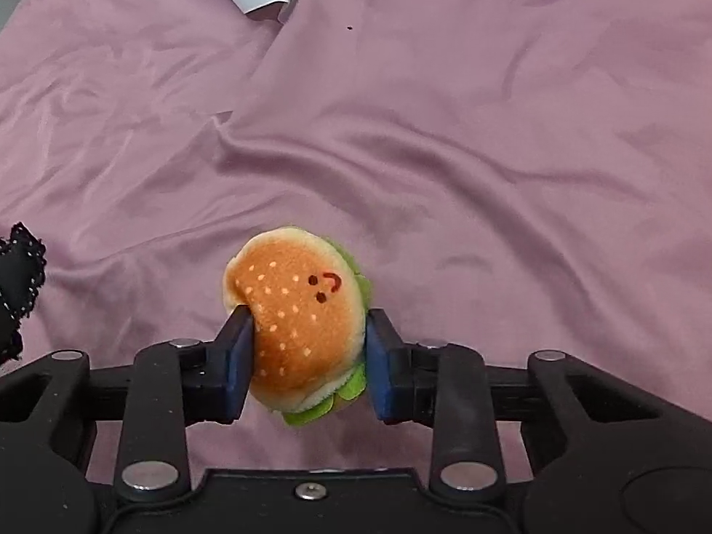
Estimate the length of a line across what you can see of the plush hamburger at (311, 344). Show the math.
Physical size ≈ 5.0 cm
Endpoints: (276, 229), (332, 409)
Size in pixels = √((332 - 276)² + (409 - 229)²) = 189 px
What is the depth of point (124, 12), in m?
0.40
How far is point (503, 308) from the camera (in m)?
0.19
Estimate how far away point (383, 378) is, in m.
0.10
